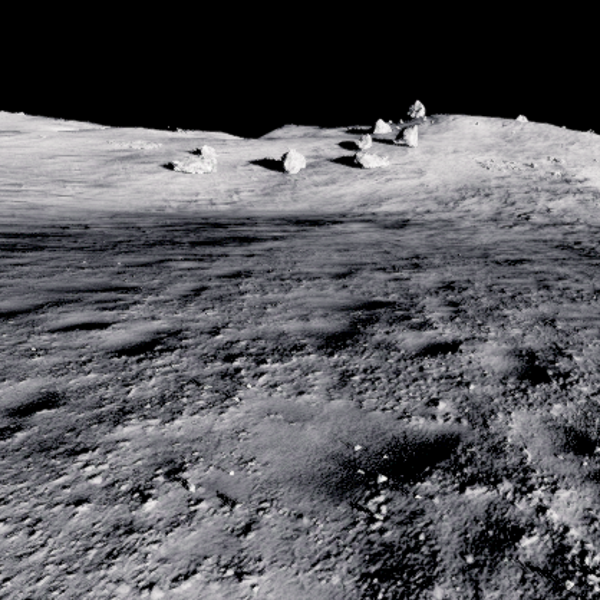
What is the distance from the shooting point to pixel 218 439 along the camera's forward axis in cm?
325

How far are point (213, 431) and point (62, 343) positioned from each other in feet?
8.17

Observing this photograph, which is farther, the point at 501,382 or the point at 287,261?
the point at 287,261

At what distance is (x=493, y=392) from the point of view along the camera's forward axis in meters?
4.11

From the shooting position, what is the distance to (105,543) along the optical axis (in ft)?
7.76

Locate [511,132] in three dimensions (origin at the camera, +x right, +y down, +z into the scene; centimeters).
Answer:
(3240, -2555, 6766)

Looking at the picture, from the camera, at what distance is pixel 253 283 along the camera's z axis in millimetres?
8301

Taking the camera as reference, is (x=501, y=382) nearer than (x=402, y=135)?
Yes

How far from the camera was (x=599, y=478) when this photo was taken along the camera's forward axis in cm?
288

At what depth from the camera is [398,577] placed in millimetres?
2165

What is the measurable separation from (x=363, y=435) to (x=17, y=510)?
6.95ft

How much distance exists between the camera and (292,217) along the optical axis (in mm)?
26316

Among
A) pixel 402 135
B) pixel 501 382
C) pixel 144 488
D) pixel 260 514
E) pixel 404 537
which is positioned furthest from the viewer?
pixel 402 135

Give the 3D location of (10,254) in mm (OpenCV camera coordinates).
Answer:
(-6135, -977, 10305)

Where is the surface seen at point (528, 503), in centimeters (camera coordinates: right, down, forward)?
(138, 121, 266)

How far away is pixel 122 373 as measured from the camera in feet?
14.1

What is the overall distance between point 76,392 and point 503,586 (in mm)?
3351

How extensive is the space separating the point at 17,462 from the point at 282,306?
423 centimetres

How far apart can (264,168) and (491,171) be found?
2362 centimetres

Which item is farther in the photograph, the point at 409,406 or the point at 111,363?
the point at 111,363

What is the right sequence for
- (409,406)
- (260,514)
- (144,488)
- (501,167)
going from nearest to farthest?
(260,514) → (144,488) → (409,406) → (501,167)

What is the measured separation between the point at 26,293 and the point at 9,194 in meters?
28.4

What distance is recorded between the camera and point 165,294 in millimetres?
7187
